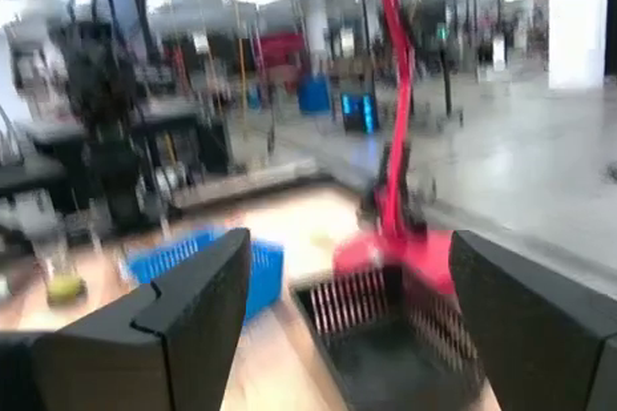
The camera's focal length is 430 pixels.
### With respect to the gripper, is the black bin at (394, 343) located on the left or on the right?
right

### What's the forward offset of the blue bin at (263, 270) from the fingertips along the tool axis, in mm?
~284 mm

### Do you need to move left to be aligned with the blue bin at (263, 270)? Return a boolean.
true

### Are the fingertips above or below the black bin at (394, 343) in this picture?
above

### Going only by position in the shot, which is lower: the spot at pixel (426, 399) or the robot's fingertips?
the spot at pixel (426, 399)

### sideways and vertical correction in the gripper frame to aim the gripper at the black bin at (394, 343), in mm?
62 mm right; 215 mm down

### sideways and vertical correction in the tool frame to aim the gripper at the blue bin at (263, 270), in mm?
59 mm left; 192 mm down

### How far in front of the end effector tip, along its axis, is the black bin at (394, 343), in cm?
~20.5 cm

